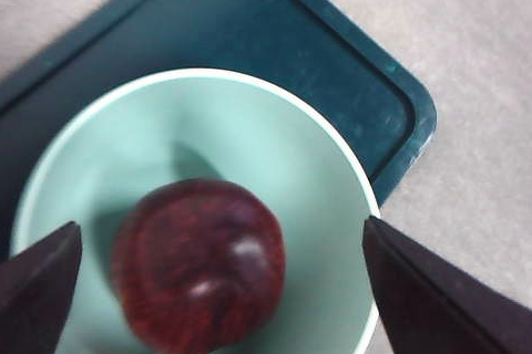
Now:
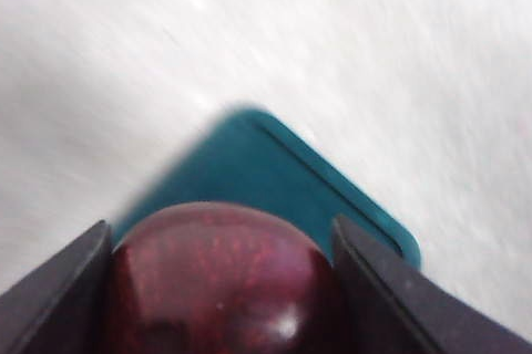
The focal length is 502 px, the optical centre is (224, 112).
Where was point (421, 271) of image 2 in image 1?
[434, 131]
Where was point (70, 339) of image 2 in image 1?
on the gripper
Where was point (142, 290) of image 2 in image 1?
moved
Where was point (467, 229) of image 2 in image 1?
[487, 87]
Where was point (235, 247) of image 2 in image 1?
moved
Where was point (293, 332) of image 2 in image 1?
moved
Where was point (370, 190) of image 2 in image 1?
[376, 38]
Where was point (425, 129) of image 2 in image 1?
out of view
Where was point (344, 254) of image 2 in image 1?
on the gripper
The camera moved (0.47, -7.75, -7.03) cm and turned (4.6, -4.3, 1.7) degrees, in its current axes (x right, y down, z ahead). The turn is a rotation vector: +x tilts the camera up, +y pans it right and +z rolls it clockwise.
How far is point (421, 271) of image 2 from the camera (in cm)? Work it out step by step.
Same point in image 1: (434, 131)
Lens distortion: small
Corrected for the turn = (434, 131) rotated by (-4.6, 4.3, -1.7) degrees = (482, 166)
Disparity in y = 166 - 271 = -105 px
Pixels from centre = 166 - 112 = 54 px
Depth = (focal length * move down - pixels from centre * move ahead) / disparity = (502 * (-7.75) - 54 * (-7.03)) / (-105) = (-3890.5 - (-379.62)) / (-105) = -3510.88 / (-105) = 33.4 cm
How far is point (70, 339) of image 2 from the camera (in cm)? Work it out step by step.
Same point in image 1: it moves with the camera, so can't triangulate
Estimated depth ≈ 9.3 cm
